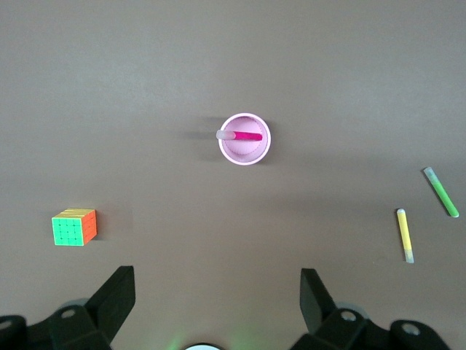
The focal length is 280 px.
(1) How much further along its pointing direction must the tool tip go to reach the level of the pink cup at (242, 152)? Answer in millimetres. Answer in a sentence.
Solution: The approach-axis offset between the TCP and the pink cup at (242, 152) is 429 millimetres.
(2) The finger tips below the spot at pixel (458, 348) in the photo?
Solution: No.
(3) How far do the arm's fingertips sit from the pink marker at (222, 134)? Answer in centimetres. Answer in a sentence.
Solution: The straight-line distance between the gripper tips and the pink marker at (222, 134) is 34.0 centimetres.
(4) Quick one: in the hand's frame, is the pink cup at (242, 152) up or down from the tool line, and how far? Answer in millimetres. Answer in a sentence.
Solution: The gripper's vertical error to the pink cup at (242, 152), expressed in its own frame, is 77 millimetres up.
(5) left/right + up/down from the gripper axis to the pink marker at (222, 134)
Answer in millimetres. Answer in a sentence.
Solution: To line the gripper up with the pink marker at (222, 134) in its own frame, it should move 11 millimetres to the left and 108 millimetres up.
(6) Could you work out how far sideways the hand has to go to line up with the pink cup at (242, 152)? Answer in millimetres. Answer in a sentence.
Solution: The arm's lateral step to align the jaws with the pink cup at (242, 152) is 24 millimetres to the right.
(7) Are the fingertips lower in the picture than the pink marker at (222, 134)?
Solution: Yes.
